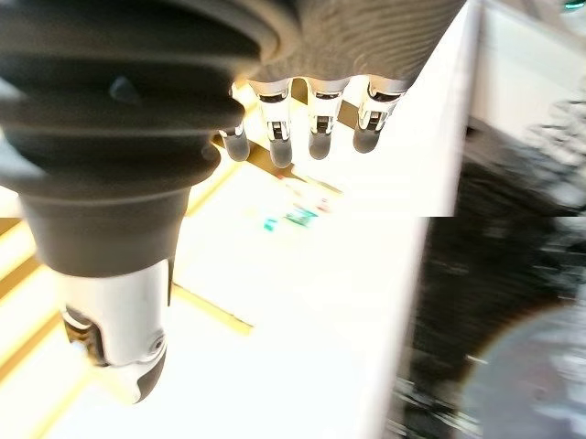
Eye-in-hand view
Input: How far does the camera sit from the spot at pixel 189,123 (centimeters)?
Output: ~6.1 centimeters
Input: How far does the spot at pixel 193,174 lie from the point of view of this shot (centimeters)?
Output: ~7.0 centimeters
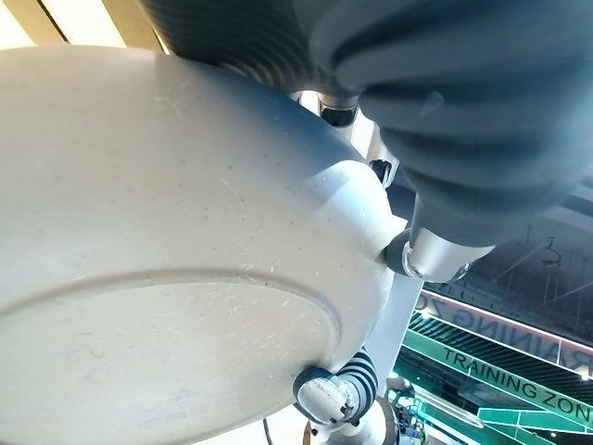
Input: How far does the camera sit from the spot at pixel 560,172 (centimeters)?
Output: ~6.7 centimeters
Input: How far does the spot at pixel 11,192 lie from the point of view of this shot (centimeters)?
Output: ~7.6 centimeters
